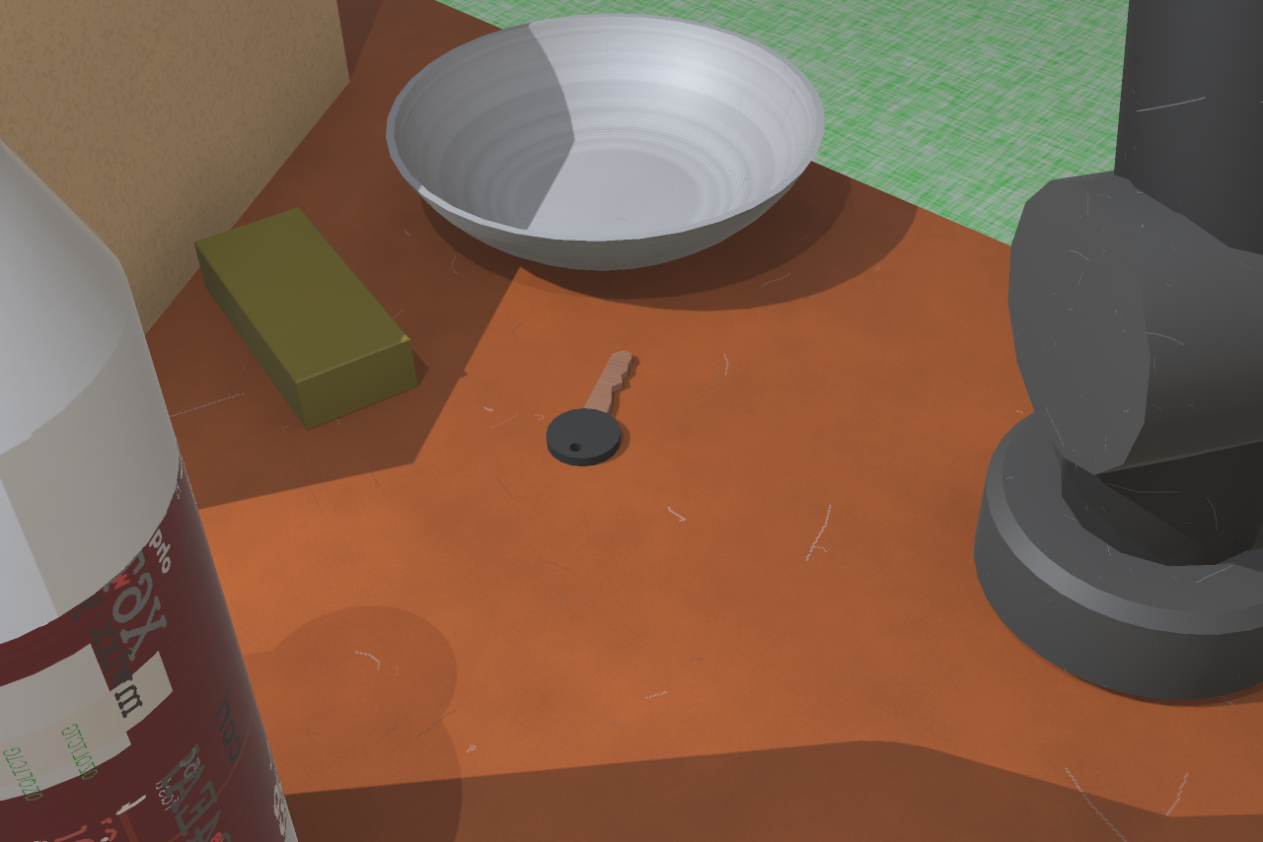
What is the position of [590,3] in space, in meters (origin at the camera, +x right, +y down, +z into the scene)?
(-0.067, -0.689, 2.484)

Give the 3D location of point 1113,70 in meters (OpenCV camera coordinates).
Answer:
(0.730, -0.531, 2.282)

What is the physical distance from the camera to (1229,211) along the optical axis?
0.337m

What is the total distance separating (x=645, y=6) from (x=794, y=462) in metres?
2.106

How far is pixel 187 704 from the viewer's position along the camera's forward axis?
11.01 inches

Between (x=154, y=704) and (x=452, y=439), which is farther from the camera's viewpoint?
(x=452, y=439)

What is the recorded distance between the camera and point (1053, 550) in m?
0.405

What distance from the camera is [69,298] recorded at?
9.06 inches

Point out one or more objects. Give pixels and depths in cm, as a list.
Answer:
- bowl [605, 137]: 62.5 cm
- key [591, 422]: 49.5 cm

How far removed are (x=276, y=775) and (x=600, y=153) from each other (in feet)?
1.128

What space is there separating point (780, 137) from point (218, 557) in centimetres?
27.0

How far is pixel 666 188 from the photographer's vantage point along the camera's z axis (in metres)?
0.597

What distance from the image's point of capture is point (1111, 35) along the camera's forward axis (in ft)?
7.759

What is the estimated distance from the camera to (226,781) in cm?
30.0

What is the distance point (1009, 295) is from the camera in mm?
403

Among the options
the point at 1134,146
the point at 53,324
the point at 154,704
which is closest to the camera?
the point at 53,324

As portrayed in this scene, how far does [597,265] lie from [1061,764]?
23.4 cm

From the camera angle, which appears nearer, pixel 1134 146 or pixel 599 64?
pixel 1134 146
